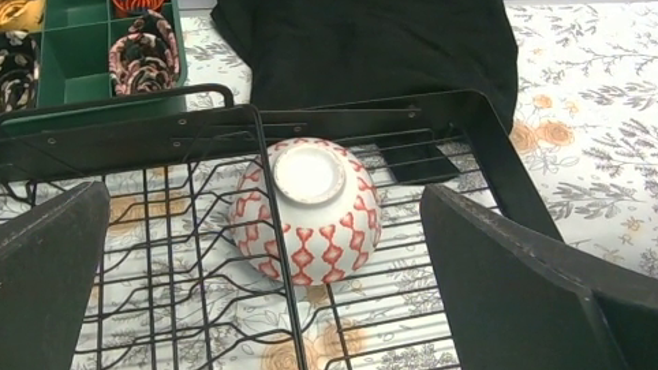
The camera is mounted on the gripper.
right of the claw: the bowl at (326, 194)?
Yes
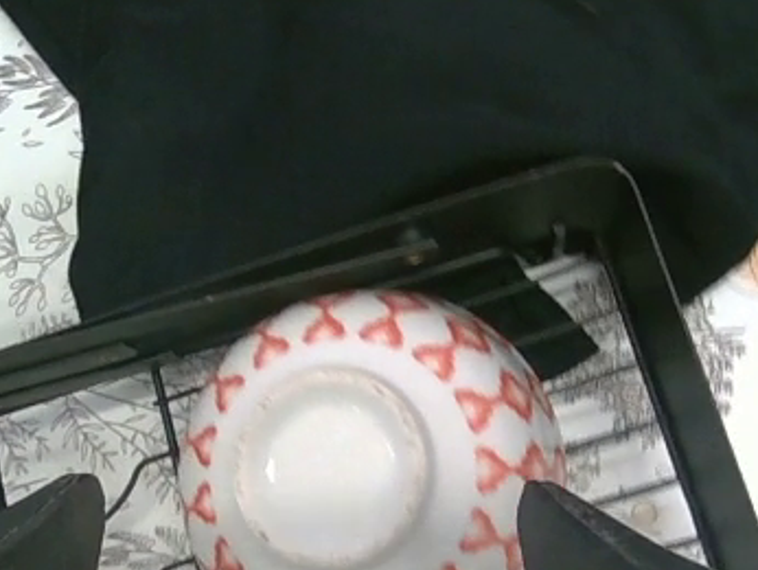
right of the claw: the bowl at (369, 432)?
Yes
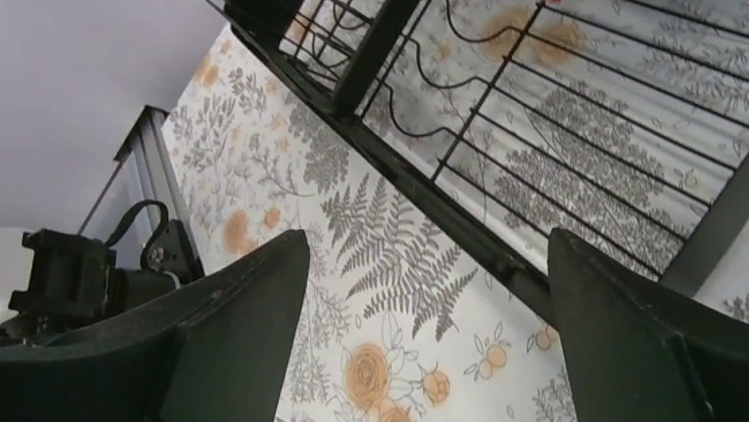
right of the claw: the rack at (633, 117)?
Yes
